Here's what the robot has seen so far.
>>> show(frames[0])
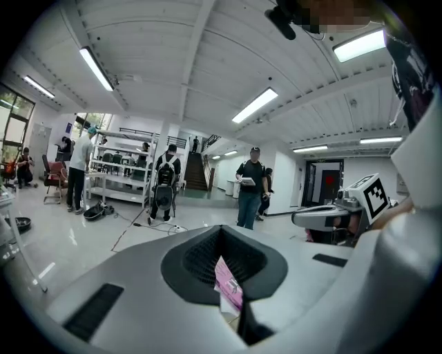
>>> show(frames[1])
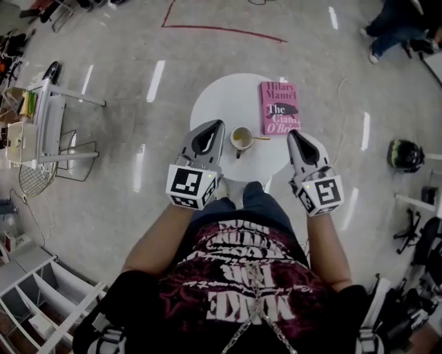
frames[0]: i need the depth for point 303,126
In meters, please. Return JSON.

{"answer_m": 2.39}

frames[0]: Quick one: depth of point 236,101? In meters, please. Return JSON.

{"answer_m": 2.15}

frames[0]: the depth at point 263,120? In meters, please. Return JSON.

{"answer_m": 2.37}

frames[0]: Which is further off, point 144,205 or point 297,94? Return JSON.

{"answer": "point 144,205"}

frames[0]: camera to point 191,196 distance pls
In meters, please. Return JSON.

{"answer_m": 3.62}

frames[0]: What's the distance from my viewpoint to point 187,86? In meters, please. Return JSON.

{"answer_m": 1.53}

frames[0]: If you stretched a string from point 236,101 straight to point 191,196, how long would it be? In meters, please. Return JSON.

{"answer_m": 3.23}

